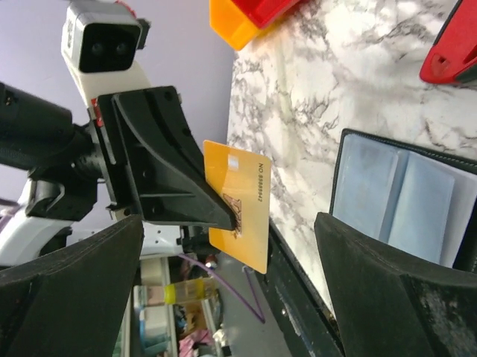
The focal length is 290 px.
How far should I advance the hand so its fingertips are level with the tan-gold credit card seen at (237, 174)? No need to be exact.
4 cm.
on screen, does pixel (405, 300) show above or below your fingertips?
Below.
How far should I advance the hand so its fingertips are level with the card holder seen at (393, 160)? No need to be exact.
8 cm.
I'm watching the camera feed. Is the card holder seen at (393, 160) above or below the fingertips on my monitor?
Above.
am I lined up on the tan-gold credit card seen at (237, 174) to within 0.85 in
Yes.
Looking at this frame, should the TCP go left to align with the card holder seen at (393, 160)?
No.
